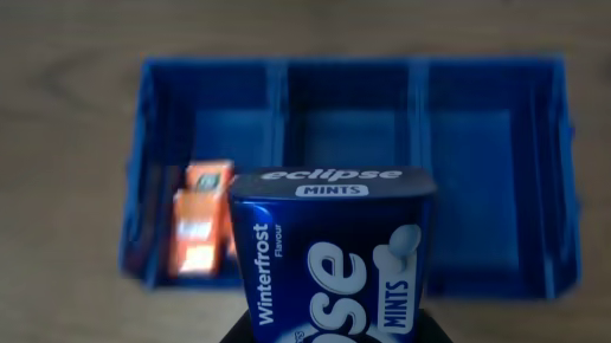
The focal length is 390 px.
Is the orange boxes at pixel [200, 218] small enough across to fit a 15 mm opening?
nope

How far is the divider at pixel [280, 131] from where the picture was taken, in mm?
approximately 260 mm

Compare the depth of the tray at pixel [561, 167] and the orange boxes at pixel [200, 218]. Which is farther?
the orange boxes

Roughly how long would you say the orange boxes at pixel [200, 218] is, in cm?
approximately 6.4 cm

